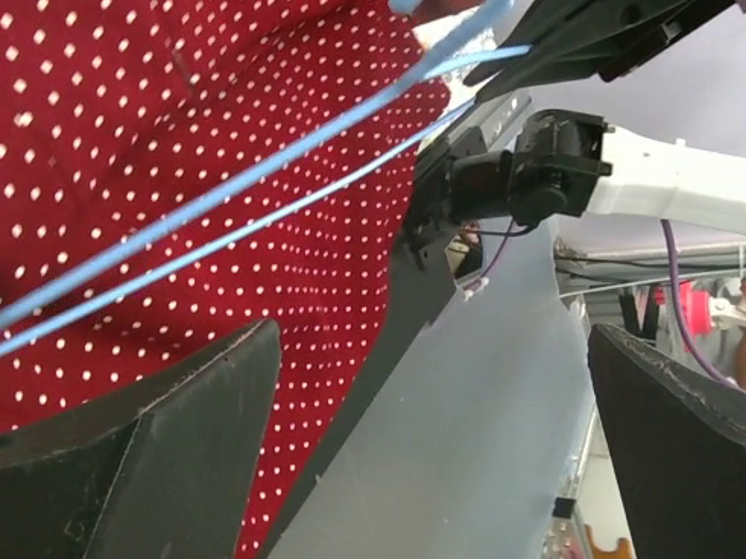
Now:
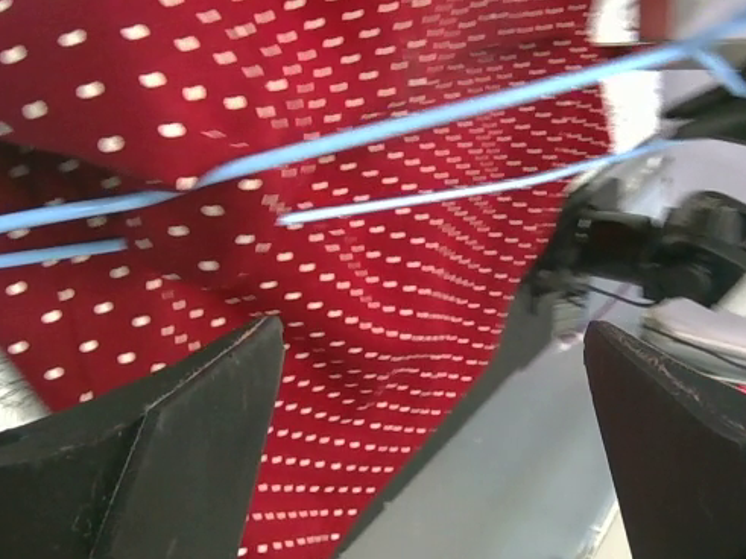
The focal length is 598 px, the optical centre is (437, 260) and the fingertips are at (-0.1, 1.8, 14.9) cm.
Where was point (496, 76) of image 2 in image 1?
[294, 60]
